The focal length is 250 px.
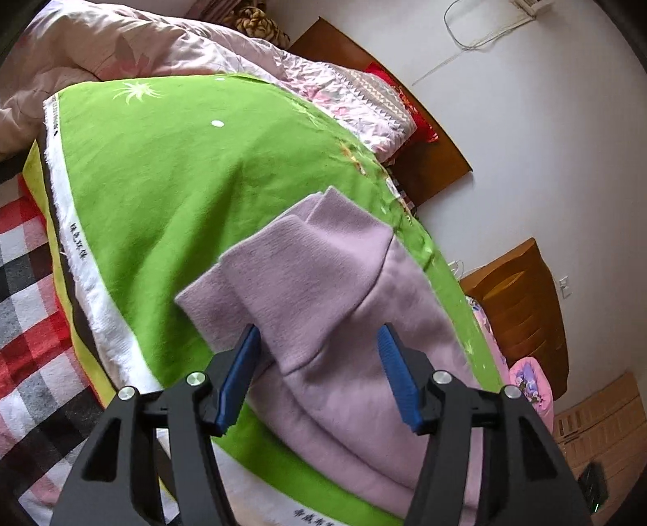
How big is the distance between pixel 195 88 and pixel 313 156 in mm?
144

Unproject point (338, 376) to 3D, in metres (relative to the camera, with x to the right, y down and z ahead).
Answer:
(0.008, 0.057, 0.118)

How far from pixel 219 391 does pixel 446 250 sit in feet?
5.801

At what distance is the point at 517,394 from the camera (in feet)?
0.187

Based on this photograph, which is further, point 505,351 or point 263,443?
point 505,351

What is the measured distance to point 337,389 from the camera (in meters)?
0.115

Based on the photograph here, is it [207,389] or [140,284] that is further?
[140,284]

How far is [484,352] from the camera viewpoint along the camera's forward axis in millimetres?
490

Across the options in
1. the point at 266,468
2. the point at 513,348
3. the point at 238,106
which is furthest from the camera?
the point at 513,348

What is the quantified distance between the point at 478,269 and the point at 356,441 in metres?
1.788

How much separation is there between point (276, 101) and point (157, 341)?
0.868 feet

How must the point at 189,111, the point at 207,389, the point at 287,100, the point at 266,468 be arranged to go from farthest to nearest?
the point at 287,100
the point at 189,111
the point at 266,468
the point at 207,389

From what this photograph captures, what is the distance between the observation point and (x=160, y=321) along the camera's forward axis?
0.322 ft

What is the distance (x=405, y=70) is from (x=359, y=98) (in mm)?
605

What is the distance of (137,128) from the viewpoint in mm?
126

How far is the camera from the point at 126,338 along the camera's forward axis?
8.9cm

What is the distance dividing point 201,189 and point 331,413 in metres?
0.140

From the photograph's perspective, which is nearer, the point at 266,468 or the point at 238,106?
the point at 266,468

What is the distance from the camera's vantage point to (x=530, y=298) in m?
1.316

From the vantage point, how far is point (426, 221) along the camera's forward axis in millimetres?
1587

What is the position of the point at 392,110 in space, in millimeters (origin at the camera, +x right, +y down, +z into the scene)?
(333, -738, 1038)

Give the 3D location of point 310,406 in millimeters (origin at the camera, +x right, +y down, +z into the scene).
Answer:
(-6, 68, 106)

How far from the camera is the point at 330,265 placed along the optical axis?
13.3 cm
